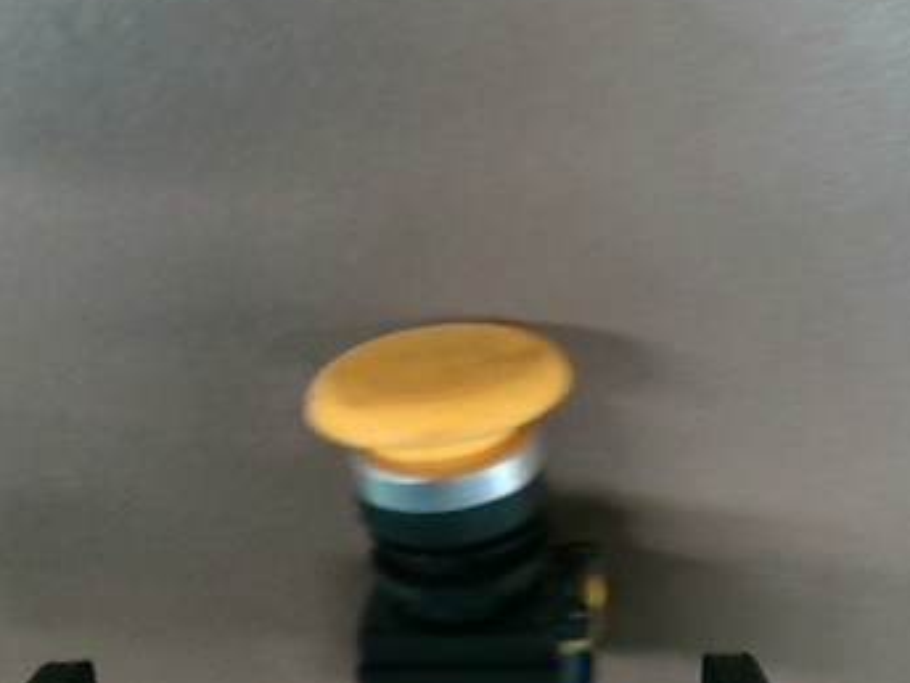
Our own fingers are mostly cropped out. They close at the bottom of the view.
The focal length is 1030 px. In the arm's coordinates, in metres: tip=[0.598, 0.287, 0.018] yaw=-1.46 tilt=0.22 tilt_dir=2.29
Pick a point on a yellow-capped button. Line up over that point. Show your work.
Yellow-capped button: pixel (458, 549)
Spot straight below the gripper: (401, 676)
Gap right in the picture ≈ 0.011 m
Gap up in the picture ≈ 0.028 m
Picture right, in the arm's axes = (cos(yaw), sin(yaw)) = (cos(-1.46), sin(-1.46)) = (0.111, -0.994)
Picture up, in the arm's axes = (-sin(yaw), cos(yaw)) = (0.994, 0.111)
Move = gap right × picture right + gap up × picture up = 0.011 × (0.111, -0.994) + 0.028 × (0.994, 0.111) = (0.029, -0.008) m
New position = tip + move = (0.598, 0.287) + (0.029, -0.008) = (0.627, 0.279) m
Length of the move = √(0.029² + (-0.008)²) = 0.030 m
Already lined up (within 0.02 m)? 0.030 ≥ 0.02, so no
